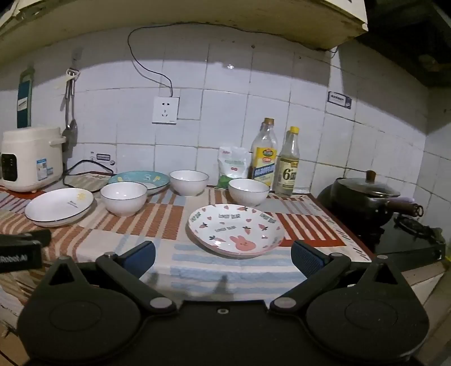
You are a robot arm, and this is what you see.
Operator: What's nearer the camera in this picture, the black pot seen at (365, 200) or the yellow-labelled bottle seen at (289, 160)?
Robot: The black pot.
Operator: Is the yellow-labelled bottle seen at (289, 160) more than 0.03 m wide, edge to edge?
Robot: Yes.
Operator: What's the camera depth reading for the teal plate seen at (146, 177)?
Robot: 0.695 m.
